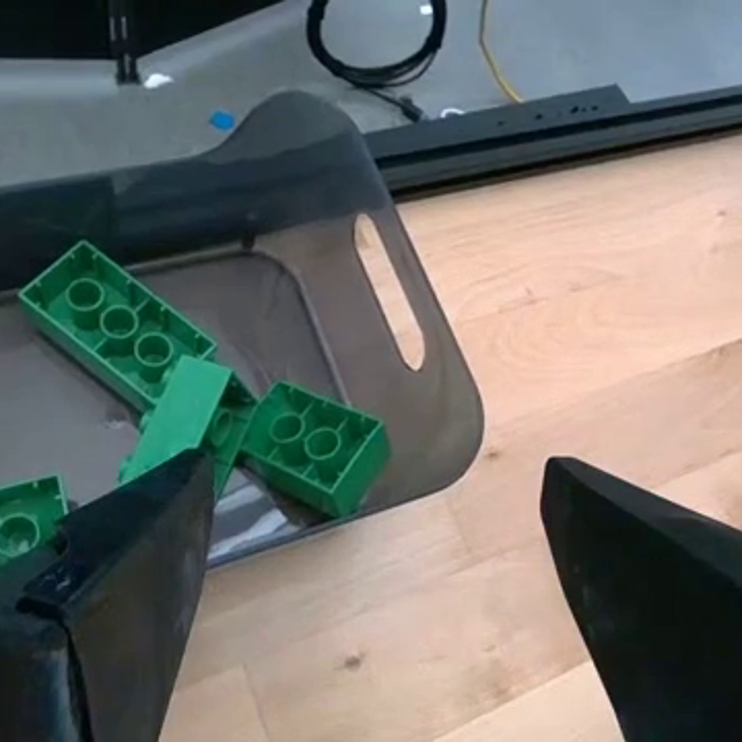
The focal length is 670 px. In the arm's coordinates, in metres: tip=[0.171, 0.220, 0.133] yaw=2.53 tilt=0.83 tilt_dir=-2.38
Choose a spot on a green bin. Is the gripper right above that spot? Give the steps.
Green bin: at (431, 421)
Spot straight below the gripper: (270, 608)
Offset right in the picture ≈ 0.042 m
Offset up in the picture ≈ 0.050 m
Picture right, in the arm's axes = (cos(yaw), sin(yaw)) = (cos(2.53), sin(2.53)) = (-0.819, 0.574)
Picture up, in the arm's axes = (-sin(yaw), cos(yaw)) = (-0.574, -0.819)
Move = offset right × picture right + offset up × picture up = 0.042 × (-0.819, 0.574) + 0.050 × (-0.574, -0.819) = (-0.063, -0.017) m
Goal = tip + move = (0.171, 0.220) + (-0.063, -0.017) = (0.108, 0.203) m
Length of the move = √((-0.063)² + (-0.017)²) = 0.065 m
Lined up (within 0.02 m)? 0.065 ≥ 0.02, so no
